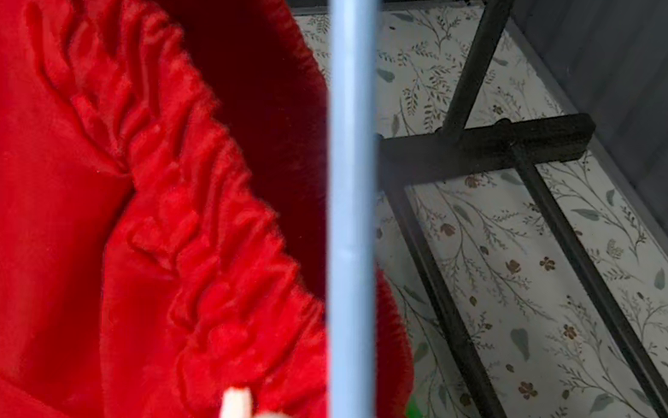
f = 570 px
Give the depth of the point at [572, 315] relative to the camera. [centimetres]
around 53.3 cm
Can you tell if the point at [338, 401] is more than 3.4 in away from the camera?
no
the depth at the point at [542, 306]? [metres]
around 0.536 m
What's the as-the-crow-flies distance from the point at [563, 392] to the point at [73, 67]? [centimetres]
around 47.5 cm
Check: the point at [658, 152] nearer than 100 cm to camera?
yes
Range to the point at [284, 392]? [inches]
around 3.5 in
